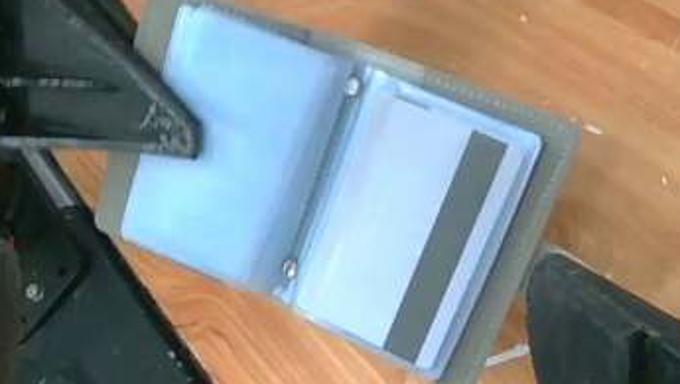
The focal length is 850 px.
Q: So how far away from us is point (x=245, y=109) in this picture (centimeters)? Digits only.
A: 29.6
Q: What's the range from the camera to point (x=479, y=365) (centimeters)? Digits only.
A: 29.3
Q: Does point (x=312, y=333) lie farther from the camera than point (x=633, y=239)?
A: yes
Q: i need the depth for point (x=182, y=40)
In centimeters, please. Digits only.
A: 29.2
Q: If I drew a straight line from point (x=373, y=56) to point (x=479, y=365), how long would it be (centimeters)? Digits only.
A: 11.2
